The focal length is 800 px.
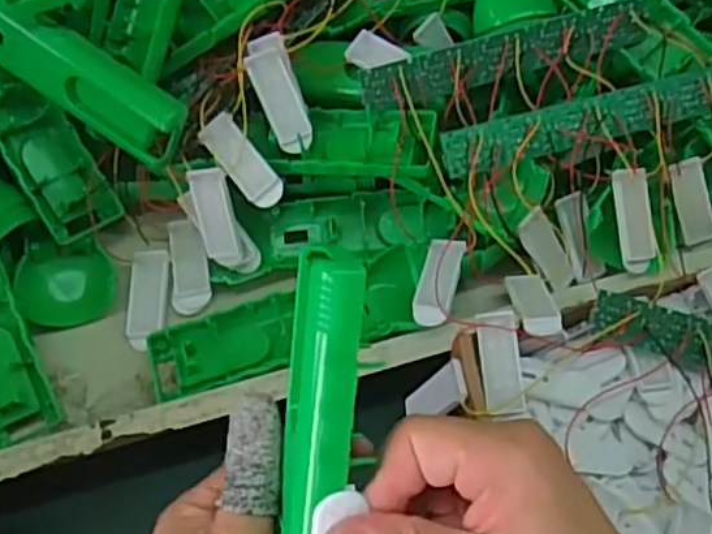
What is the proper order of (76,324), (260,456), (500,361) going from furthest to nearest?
(76,324) → (500,361) → (260,456)

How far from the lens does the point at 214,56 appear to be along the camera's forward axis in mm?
443

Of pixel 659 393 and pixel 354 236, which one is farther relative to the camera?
pixel 354 236

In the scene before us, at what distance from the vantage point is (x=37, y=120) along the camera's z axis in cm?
45.0

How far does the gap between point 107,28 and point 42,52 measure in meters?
0.042

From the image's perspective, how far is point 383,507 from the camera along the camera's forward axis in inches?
10.68

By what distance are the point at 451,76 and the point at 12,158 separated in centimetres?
24.1

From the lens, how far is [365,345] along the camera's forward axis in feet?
1.379

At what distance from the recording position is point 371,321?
1.402 feet

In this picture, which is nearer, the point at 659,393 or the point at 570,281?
the point at 659,393

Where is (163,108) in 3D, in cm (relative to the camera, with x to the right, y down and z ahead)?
(-9.7, -8.1, 41.1)

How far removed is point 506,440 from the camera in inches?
10.14

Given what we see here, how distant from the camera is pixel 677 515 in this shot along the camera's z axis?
377mm

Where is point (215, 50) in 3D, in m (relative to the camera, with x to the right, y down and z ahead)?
(-0.077, -0.119, 0.441)

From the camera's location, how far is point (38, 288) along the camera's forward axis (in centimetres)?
45.0

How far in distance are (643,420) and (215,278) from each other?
0.242 meters

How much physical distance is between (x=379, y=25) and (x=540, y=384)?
8.43 inches

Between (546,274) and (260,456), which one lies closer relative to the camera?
(260,456)

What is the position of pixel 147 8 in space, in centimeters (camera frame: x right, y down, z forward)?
(-11.1, -13.9, 43.2)

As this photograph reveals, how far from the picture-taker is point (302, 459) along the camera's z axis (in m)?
0.275

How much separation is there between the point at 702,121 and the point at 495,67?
12.1 cm

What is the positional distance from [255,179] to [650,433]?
0.240m

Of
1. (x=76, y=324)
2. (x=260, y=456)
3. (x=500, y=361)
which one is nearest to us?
(x=260, y=456)
